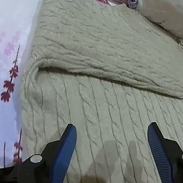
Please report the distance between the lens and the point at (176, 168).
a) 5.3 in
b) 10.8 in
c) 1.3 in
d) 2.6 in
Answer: d
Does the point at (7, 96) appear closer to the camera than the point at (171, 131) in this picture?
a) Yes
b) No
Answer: a
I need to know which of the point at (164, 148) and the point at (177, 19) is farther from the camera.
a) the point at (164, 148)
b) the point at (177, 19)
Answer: b
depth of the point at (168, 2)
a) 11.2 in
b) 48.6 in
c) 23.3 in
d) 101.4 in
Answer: a
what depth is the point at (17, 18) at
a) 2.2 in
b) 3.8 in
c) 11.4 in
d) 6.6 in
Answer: d
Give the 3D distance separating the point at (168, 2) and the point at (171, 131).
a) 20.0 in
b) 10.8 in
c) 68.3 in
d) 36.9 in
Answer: b
